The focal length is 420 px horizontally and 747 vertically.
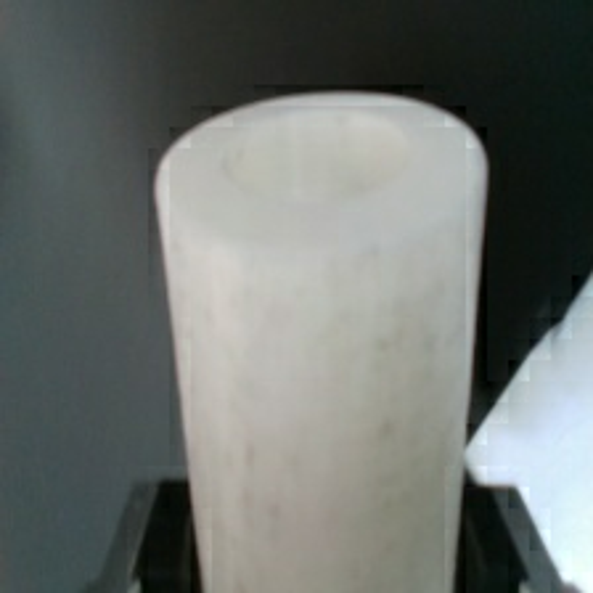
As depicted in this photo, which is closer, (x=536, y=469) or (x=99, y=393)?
(x=536, y=469)

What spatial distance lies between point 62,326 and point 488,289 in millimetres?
115

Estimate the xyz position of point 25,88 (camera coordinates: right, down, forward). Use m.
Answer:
(-0.071, -0.029, 0.108)

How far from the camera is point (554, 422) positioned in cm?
9.9

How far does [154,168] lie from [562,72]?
92 millimetres

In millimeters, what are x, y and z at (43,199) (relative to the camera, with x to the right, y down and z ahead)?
(-69, -14, 113)

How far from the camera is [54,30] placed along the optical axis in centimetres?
10.3

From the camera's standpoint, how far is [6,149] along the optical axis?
0.11 m

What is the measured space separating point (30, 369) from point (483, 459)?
0.13m

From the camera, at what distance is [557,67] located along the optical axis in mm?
85

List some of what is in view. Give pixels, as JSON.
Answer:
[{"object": "short thick cylinder", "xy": [319, 345]}]

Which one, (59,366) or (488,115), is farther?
(59,366)

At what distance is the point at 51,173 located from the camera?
0.11m

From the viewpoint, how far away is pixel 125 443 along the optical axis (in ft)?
0.41

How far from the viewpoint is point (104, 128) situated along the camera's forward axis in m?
0.11

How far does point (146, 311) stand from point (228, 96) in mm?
41

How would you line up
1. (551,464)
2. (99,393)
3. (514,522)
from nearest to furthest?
1. (514,522)
2. (551,464)
3. (99,393)

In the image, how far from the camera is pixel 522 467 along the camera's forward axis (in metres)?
0.10
